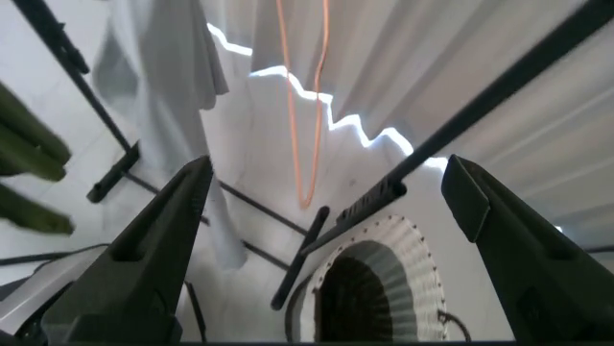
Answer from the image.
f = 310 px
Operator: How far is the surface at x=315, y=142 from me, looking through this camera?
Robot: 1.31 meters
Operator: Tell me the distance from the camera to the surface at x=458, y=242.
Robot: 1.30 meters
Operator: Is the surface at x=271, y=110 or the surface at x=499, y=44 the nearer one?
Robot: The surface at x=499, y=44
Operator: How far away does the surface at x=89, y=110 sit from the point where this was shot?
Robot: 1.19 meters
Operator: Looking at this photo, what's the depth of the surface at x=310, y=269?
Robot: 1.12 meters
